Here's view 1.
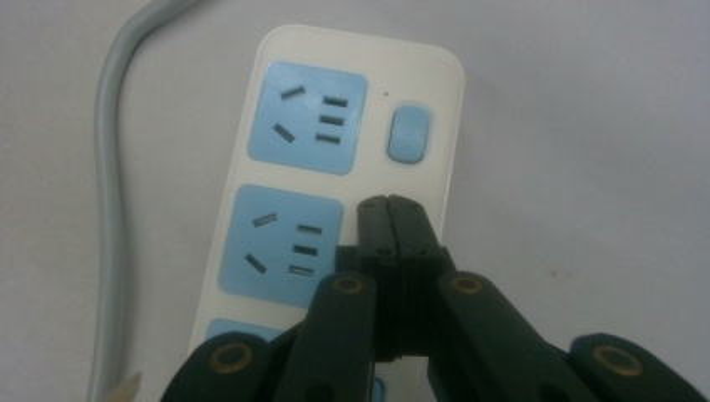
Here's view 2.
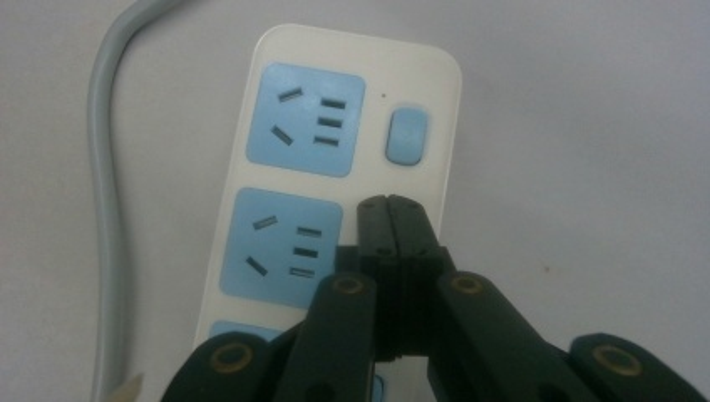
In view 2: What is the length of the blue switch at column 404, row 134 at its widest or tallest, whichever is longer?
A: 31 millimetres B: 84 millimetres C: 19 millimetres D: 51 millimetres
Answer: C: 19 millimetres
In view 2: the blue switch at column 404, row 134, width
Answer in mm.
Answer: 12 millimetres.
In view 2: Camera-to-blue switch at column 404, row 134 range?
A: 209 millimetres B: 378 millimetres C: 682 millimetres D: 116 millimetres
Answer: D: 116 millimetres
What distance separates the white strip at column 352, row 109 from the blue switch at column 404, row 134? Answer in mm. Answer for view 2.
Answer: 19 millimetres.
